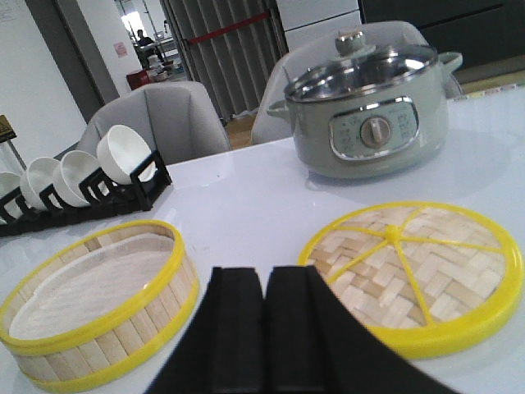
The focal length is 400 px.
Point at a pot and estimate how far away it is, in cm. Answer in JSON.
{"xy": [367, 115], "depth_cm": 55.3}
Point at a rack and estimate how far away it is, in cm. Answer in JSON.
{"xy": [137, 196], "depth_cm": 77.4}
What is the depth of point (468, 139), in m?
0.649
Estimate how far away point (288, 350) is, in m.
0.083
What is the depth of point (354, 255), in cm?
41.8
